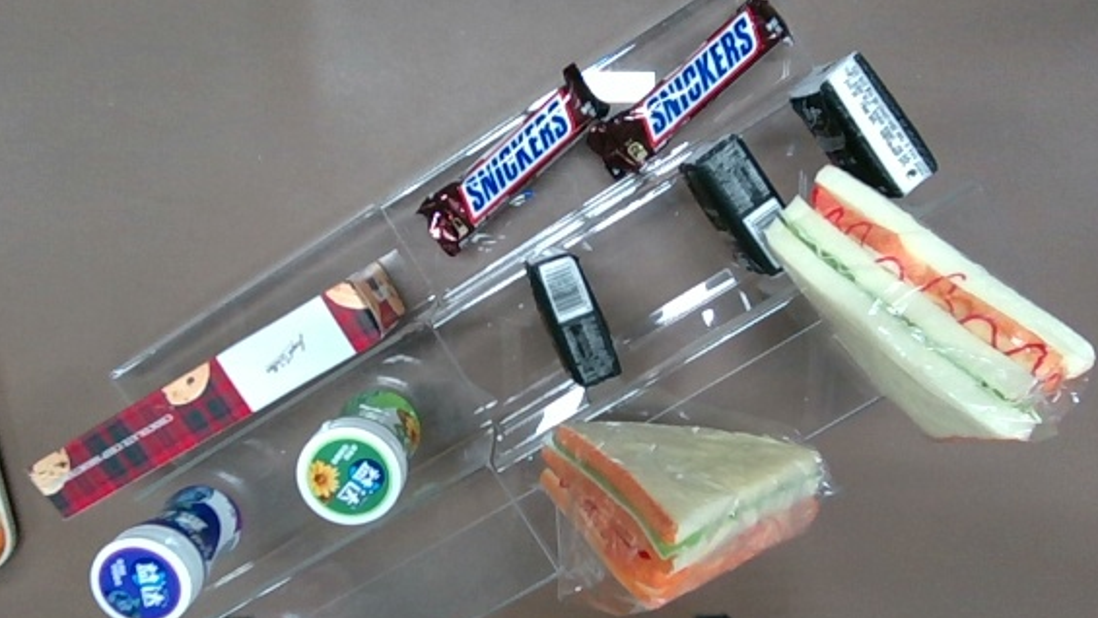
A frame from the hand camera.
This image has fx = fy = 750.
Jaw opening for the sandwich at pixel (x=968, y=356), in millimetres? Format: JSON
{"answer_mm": 66}
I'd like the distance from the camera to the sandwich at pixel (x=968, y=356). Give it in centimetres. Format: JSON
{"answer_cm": 30.4}
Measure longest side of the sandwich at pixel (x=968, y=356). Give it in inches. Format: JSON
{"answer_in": 5.9}
